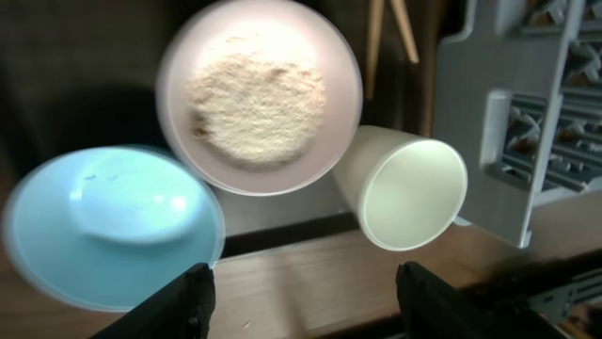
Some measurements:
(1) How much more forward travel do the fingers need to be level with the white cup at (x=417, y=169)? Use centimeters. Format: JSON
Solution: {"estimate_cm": 13.3}
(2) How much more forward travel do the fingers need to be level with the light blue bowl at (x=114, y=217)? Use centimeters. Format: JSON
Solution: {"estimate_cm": 12.1}
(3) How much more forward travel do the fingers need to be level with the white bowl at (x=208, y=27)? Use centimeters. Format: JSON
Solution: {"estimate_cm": 11.3}
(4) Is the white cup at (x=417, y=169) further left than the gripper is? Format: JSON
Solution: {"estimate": false}
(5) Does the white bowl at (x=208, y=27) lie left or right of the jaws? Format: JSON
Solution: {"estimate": "left"}
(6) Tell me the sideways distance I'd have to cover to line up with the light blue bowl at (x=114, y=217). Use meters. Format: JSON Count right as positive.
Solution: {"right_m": -0.144}
